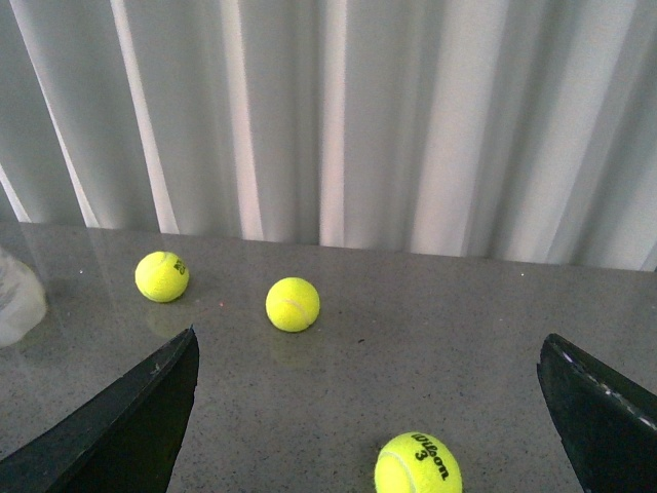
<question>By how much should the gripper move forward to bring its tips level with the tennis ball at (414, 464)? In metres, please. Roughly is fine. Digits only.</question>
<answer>0.11</answer>
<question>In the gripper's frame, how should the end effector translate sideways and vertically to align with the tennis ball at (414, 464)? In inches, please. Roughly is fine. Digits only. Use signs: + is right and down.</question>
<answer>[2, 9]</answer>
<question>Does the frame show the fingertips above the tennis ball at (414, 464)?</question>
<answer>yes</answer>
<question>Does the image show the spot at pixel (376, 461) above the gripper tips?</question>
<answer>no</answer>
